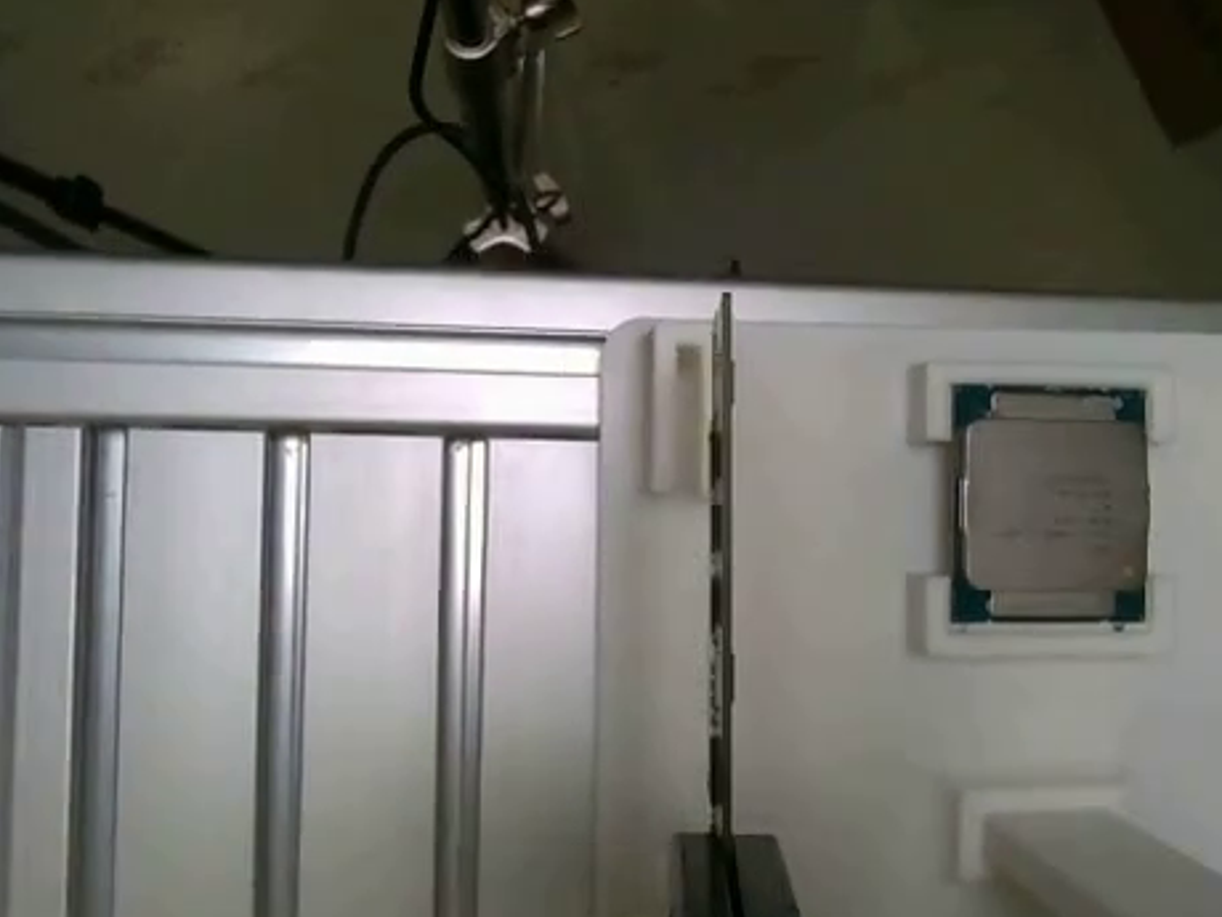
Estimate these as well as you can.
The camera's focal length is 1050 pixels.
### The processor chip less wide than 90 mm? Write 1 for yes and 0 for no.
1

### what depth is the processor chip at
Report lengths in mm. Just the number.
226

